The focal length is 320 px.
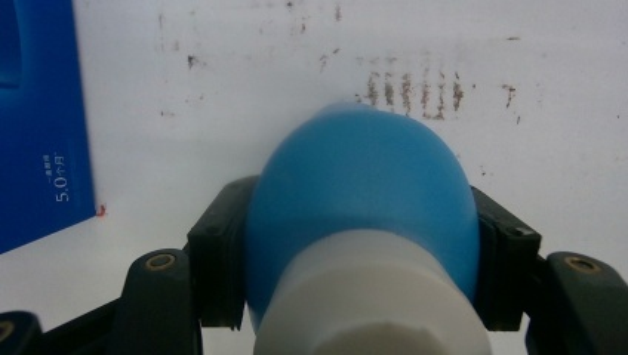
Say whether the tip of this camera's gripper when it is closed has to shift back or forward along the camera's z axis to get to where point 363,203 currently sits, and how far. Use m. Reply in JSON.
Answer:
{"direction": "back", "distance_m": 0.043}

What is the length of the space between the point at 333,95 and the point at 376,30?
0.162 feet

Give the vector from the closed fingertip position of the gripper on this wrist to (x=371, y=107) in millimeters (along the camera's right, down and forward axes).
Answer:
(27, -53, 95)

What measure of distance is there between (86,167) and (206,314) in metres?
0.214

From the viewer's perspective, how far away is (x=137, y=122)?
230mm

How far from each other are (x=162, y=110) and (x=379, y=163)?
20.1 centimetres

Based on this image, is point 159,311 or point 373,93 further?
point 373,93

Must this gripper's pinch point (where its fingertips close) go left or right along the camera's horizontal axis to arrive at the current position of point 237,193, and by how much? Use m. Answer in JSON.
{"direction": "left", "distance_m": 0.032}

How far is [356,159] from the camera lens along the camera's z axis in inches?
2.95

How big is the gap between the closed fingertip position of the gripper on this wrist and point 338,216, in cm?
4.3

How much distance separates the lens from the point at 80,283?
261 millimetres

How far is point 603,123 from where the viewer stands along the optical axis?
0.210 metres

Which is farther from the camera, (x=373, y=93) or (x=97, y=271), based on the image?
(x=97, y=271)

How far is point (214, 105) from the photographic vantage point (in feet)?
0.736

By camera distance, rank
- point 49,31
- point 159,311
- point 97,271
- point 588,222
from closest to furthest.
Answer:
point 159,311
point 49,31
point 588,222
point 97,271

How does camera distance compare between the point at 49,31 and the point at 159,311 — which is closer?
the point at 159,311

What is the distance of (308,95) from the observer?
0.219 m

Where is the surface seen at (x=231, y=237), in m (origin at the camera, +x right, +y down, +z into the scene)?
(-0.019, 0.014, 0.074)

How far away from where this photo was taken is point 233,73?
0.219 meters

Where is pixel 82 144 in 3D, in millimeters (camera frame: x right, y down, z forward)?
(-165, -24, 227)

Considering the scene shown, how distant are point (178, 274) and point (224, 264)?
11 mm

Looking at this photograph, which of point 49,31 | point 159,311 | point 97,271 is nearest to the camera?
point 159,311

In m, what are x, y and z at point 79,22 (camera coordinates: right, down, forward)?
(-0.161, -0.106, 0.218)

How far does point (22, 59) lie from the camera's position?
18.2 centimetres

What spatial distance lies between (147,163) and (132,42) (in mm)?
84

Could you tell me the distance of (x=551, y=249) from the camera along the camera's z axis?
229mm

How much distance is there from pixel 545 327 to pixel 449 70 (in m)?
0.182
